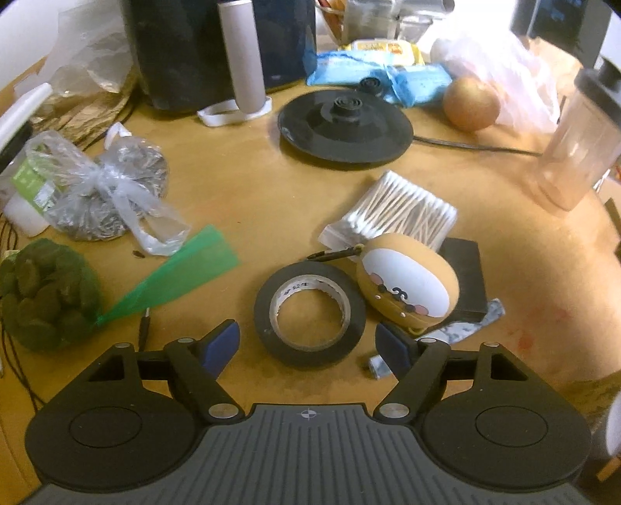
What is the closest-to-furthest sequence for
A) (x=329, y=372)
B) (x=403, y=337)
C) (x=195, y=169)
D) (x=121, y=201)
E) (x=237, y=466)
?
(x=237, y=466) → (x=403, y=337) → (x=329, y=372) → (x=121, y=201) → (x=195, y=169)

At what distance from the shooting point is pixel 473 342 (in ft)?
0.61

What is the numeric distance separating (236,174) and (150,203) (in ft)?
0.29

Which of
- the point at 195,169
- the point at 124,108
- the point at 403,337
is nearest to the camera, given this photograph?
the point at 403,337

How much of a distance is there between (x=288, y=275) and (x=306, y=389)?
0.08 m

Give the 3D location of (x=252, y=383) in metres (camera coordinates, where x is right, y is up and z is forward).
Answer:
(-0.037, -0.082, 0.175)

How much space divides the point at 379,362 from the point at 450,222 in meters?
0.13

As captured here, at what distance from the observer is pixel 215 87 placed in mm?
295

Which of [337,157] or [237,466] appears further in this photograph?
[337,157]

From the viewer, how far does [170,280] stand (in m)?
0.21

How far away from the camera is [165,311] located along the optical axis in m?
0.20

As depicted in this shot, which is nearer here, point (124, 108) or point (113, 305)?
point (113, 305)

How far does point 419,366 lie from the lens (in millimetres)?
81

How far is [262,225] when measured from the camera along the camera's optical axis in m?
0.24

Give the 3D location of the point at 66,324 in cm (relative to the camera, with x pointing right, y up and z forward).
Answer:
(-19.2, -5.3, 16.5)

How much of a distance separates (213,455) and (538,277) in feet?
0.96

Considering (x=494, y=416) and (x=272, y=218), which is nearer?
(x=494, y=416)

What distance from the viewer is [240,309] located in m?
0.20

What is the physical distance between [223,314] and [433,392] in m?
0.16

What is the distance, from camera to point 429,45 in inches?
14.62

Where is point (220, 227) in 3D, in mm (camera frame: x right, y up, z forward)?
(-74, 26, 236)

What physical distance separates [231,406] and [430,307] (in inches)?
5.15

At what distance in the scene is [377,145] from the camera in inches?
10.58
